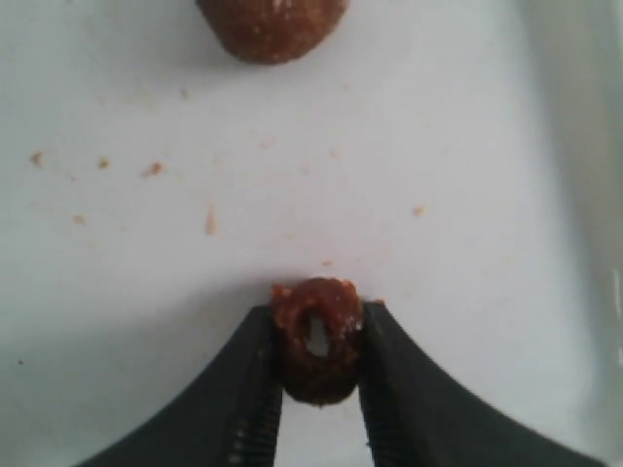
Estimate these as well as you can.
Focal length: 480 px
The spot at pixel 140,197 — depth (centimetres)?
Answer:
12 cm
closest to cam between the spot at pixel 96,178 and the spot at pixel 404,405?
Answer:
the spot at pixel 404,405
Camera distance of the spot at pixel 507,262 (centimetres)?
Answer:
12 cm
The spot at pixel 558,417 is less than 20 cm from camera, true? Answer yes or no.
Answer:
yes
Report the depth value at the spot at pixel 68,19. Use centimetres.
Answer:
11 cm
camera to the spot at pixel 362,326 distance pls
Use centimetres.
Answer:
10 cm
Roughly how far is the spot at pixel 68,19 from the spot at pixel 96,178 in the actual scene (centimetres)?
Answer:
4 cm
